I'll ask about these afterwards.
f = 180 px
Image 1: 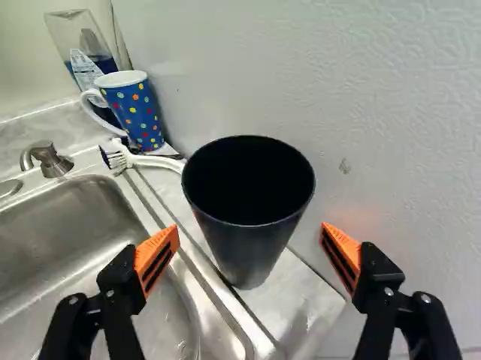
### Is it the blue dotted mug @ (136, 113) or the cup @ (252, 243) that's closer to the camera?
the cup

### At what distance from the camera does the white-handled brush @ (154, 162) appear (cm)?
35.7 centimetres

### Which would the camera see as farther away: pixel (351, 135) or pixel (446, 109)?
pixel (351, 135)

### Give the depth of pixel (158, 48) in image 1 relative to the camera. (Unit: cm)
26.9 centimetres

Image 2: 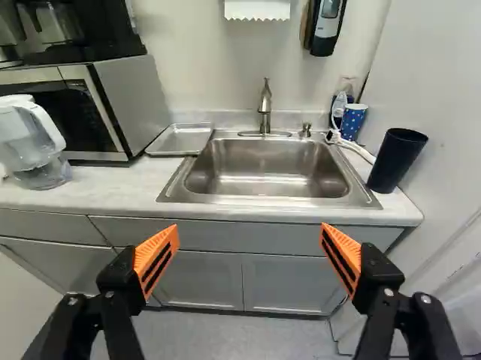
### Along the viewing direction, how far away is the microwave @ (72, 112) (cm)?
54.0 centimetres

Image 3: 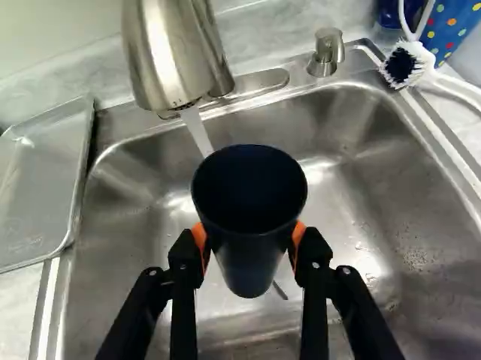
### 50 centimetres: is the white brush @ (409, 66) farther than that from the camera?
nope

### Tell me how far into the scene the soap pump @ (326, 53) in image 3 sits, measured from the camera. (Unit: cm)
30.5 centimetres

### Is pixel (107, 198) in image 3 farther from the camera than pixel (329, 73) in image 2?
nope

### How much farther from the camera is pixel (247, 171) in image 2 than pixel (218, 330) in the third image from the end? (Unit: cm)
73.2 centimetres

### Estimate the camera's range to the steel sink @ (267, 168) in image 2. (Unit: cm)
91.3 centimetres

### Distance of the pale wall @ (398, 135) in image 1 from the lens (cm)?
10.3 centimetres

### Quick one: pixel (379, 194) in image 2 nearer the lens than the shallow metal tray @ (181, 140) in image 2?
yep

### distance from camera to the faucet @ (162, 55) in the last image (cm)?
9.3 centimetres

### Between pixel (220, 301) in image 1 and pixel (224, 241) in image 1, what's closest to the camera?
pixel (224, 241) in image 1

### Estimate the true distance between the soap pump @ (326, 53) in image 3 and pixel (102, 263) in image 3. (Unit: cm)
52.0 centimetres

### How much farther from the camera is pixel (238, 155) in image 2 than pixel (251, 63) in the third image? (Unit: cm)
51.5 centimetres

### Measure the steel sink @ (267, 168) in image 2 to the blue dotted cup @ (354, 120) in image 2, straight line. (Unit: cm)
42.5 centimetres

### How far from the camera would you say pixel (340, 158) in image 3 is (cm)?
43.8 centimetres

